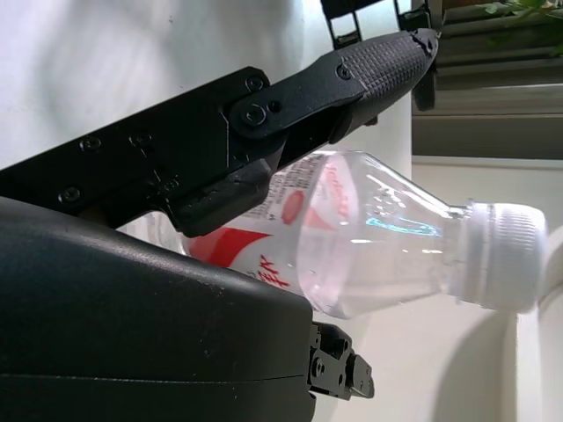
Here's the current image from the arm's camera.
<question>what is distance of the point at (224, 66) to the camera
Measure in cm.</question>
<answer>24.3</answer>
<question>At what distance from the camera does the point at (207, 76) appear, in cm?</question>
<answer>22.7</answer>
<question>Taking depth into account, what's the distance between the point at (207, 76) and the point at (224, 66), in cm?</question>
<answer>2.3</answer>
